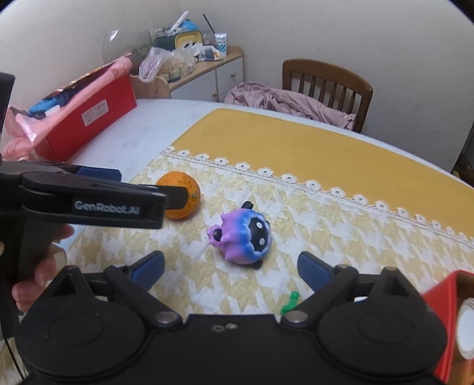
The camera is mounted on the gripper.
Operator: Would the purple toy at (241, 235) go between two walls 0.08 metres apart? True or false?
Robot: true
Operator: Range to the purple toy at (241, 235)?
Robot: 0.191 metres or so.
